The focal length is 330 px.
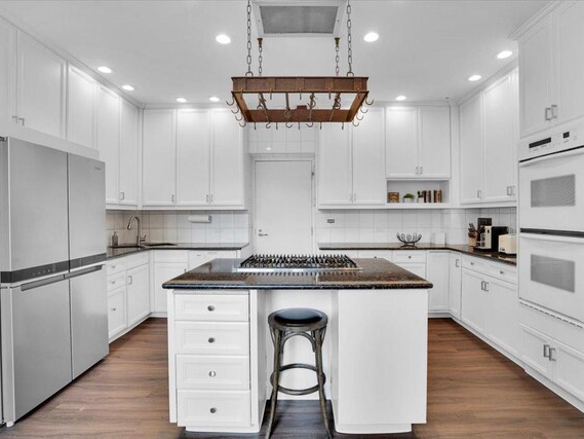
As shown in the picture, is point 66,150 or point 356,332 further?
point 66,150

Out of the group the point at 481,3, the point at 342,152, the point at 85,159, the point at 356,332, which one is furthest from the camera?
the point at 342,152

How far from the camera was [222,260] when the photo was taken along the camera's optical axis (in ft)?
8.51

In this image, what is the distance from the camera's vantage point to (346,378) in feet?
6.13

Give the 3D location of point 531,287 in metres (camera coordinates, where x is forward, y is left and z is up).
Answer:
(2.43, -1.78, -0.50)

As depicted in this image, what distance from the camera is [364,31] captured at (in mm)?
2618

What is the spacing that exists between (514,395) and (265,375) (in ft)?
5.88

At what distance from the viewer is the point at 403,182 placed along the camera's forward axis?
4.53 m

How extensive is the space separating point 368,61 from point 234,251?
2566 millimetres

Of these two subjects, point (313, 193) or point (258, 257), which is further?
point (313, 193)

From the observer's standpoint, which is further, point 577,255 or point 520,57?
point 520,57

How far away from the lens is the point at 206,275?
2046mm

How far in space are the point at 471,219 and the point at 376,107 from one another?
1937mm

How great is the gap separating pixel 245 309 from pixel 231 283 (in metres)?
0.18

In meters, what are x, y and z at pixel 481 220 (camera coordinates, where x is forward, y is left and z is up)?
(3.85, -2.23, -0.01)

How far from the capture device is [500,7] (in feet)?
7.60

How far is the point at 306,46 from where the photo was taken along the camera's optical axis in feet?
9.41

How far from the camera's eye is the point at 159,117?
4.37m

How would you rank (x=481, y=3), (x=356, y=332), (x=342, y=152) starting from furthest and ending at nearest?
1. (x=342, y=152)
2. (x=481, y=3)
3. (x=356, y=332)

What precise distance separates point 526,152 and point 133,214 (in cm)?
456

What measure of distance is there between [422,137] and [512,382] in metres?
2.90

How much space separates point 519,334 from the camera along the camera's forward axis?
8.62 feet

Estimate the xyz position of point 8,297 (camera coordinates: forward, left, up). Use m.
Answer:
(2.04, 1.72, -0.47)
